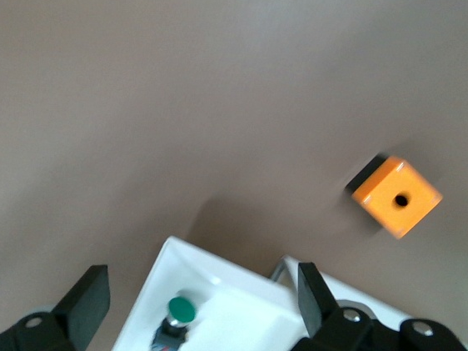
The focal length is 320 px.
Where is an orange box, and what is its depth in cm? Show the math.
Pixel: (390, 188)
Edge pixels: (372, 215), (415, 170)
Apparent span = √((415 − 372)² + (215 − 170)²) = 62 px
True span ≈ 7.9 cm
Depth = focal length × true span ÷ apparent span = 320 × 7.9 ÷ 62 = 40.8 cm
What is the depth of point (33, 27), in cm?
43.7
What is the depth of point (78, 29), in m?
0.44
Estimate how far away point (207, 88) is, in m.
0.45
